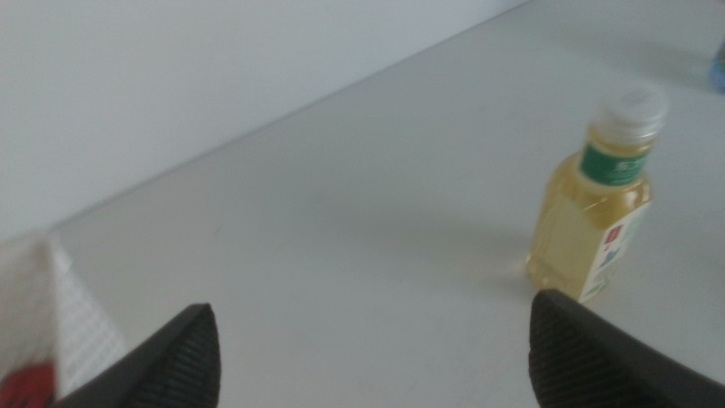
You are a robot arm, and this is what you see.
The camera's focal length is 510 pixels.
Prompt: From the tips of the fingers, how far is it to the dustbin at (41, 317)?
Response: Approximately 0.439 meters

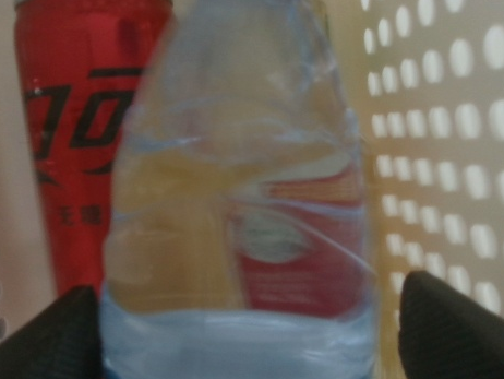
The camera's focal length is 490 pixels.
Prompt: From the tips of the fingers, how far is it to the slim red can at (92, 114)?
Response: Approximately 0.078 meters

